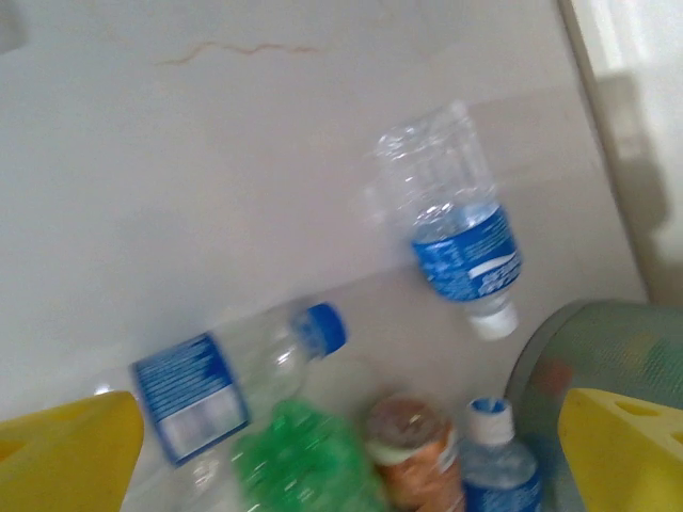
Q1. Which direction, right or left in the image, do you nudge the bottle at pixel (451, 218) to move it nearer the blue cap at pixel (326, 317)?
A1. Left

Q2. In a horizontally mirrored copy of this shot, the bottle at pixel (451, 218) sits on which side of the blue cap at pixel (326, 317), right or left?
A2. Left

